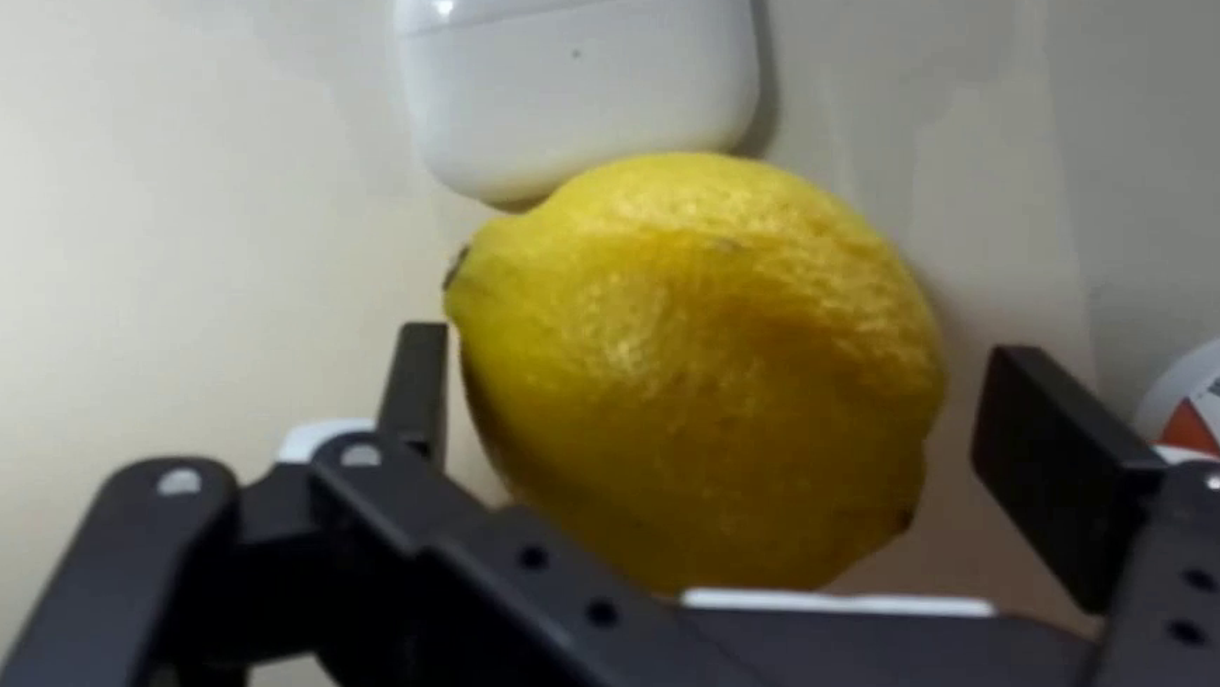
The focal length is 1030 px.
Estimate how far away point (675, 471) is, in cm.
13.7
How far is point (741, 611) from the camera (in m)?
0.096
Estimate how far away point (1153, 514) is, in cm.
10.6
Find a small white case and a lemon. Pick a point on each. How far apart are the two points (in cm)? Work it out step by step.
Small white case: pixel (573, 18), depth ≈ 17.0 cm
Lemon: pixel (691, 316), depth ≈ 13.7 cm
Difference across the image ≈ 4.9 cm
Depth difference = 17.0 - 13.7 = 3.3 cm
Distance = √(difference across the image² + depth difference²) = √(4.9² + 3.3²) = 5.9 cm
